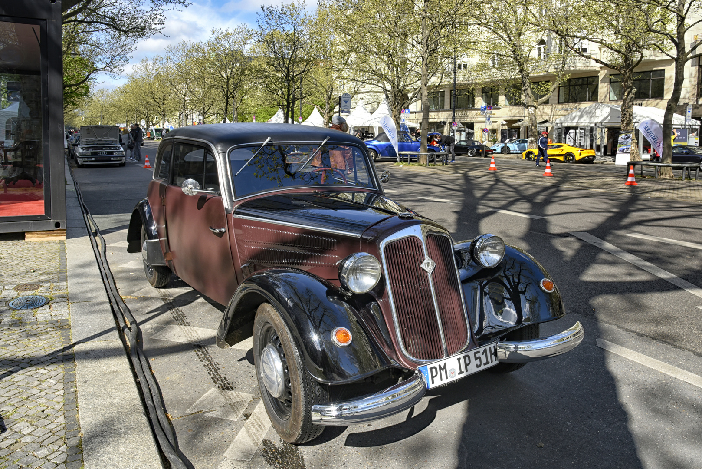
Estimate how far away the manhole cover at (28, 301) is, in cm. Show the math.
Endpoints: (8, 304), (49, 299)
Real span ≈ 39.8 cm
Span in the image = √((49 − 8)² + (304 − 299)²) = 41 px
Focal length ≈ 540 px
Distance = focal length × real span / span in the image = 540 × 39.8 / 41 = 524.2 cm
